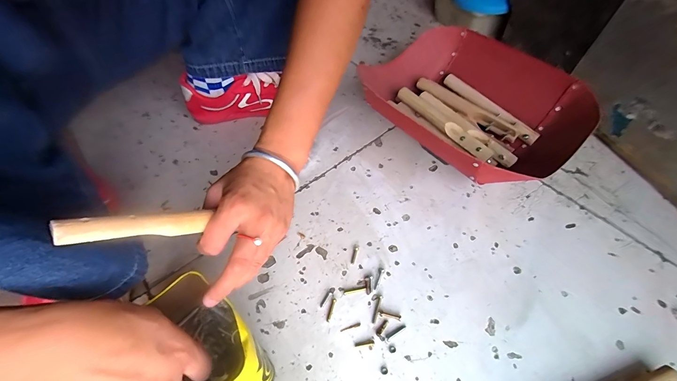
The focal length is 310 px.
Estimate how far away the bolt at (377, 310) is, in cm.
35.1
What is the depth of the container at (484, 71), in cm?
46.7
